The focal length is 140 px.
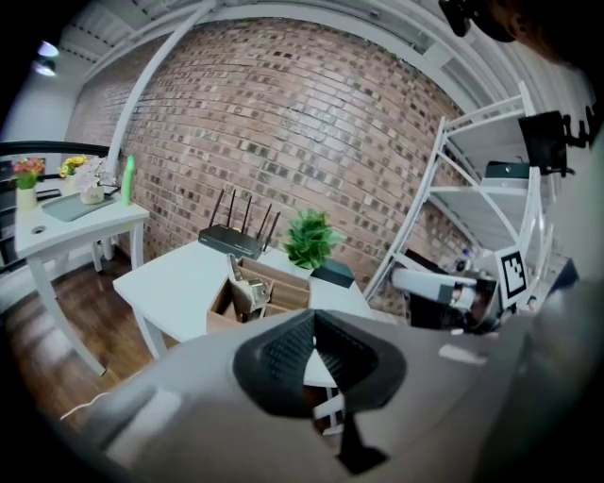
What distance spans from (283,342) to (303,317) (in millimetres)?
30

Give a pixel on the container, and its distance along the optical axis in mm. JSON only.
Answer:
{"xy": [290, 294], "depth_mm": 322}

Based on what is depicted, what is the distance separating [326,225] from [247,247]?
321mm

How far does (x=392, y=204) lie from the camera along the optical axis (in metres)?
0.71

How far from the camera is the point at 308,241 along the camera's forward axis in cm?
44.6

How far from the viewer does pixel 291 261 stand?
0.47 metres

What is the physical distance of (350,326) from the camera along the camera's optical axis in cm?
7.2

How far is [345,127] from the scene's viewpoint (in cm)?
60.5

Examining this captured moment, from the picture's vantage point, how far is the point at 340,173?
0.67 meters

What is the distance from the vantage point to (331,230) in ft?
1.51

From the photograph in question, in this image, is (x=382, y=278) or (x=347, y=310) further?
(x=382, y=278)

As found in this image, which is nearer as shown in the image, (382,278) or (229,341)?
(229,341)

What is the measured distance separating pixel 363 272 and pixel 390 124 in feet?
2.87

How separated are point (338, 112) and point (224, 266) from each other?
887mm

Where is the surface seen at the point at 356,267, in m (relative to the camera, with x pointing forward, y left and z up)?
(0.805, -0.299, -0.159)

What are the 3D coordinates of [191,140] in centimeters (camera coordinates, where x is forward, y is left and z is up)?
(58.9, 66.5, 58.6)

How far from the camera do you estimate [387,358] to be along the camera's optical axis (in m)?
0.04

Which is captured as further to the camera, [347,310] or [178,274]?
[347,310]
